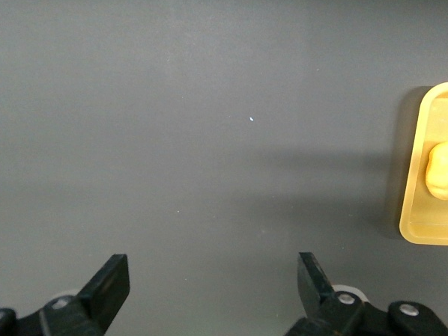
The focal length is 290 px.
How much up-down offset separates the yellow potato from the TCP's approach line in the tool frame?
15 millimeters up
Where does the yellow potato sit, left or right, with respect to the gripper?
Right
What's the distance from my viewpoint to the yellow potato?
431 millimeters
